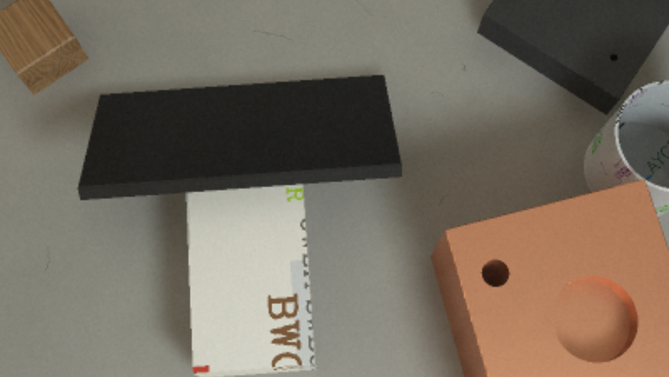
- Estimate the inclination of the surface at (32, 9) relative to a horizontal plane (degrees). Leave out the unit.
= 0
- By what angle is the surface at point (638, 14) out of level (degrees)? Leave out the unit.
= 0
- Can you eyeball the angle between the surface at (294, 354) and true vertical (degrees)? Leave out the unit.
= 90
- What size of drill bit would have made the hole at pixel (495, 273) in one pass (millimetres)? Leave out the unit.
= 12
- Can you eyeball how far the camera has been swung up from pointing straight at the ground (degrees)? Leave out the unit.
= 13
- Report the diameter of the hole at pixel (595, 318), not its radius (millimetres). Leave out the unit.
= 39
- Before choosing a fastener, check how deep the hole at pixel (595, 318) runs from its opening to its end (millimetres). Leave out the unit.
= 14
